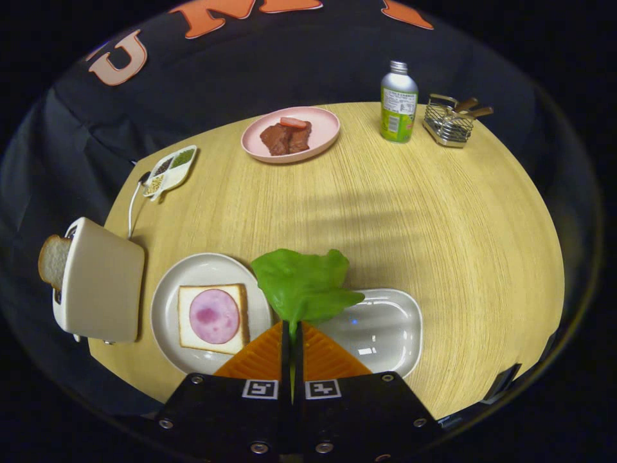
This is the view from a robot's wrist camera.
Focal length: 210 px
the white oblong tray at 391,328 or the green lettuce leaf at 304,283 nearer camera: green lettuce leaf
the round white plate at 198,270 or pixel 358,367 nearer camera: pixel 358,367
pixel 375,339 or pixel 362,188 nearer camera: pixel 375,339
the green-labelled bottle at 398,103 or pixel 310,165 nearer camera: green-labelled bottle at 398,103
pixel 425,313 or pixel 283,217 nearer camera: pixel 425,313
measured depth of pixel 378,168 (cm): 32
